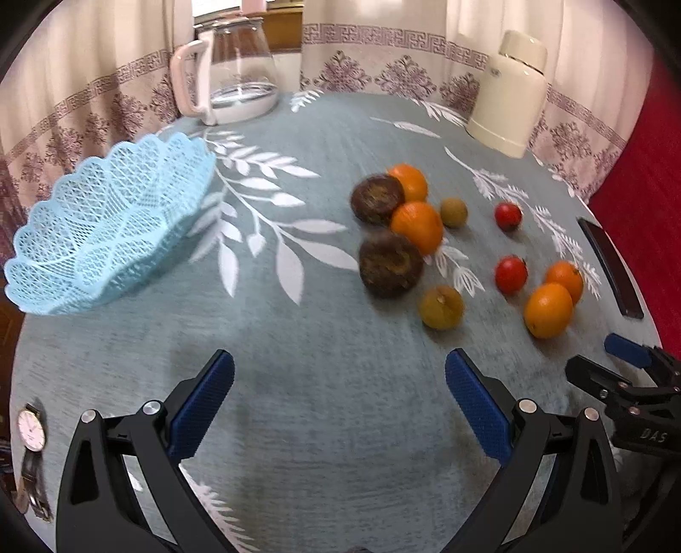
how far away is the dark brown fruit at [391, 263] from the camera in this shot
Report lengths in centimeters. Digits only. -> 15.4
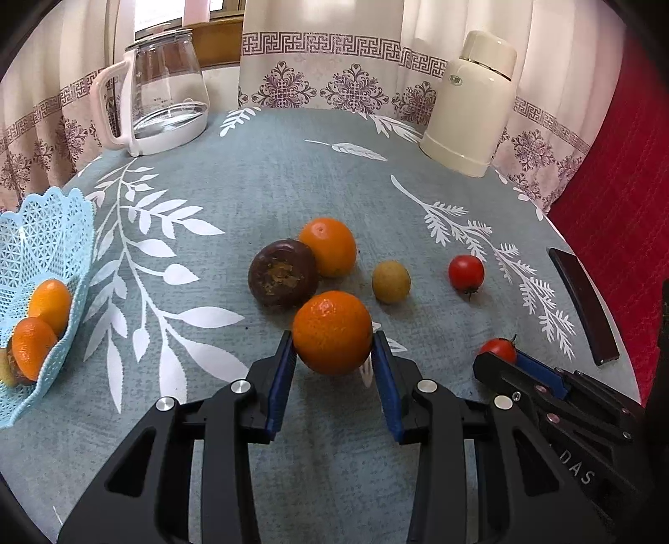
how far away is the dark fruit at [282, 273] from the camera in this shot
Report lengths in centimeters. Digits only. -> 14.3
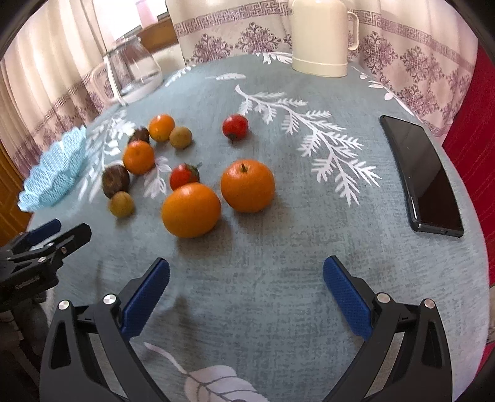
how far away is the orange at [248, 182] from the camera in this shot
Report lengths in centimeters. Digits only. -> 12.8
